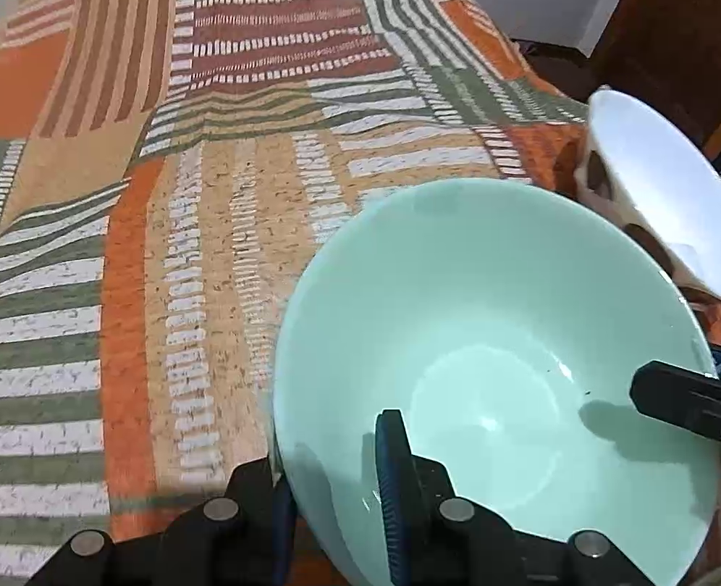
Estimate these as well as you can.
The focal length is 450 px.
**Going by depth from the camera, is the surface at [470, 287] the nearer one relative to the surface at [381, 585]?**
no

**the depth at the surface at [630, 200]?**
About 6.5 inches.

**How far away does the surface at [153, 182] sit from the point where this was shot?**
Somewhere near 8.1 inches.

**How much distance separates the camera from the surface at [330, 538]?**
I'd say 3.4 inches.

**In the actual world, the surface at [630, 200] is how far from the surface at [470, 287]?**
Around 3.4 inches.

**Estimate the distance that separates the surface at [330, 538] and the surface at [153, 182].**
About 7.5 inches.

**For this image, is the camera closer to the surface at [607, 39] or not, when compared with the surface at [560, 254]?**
no

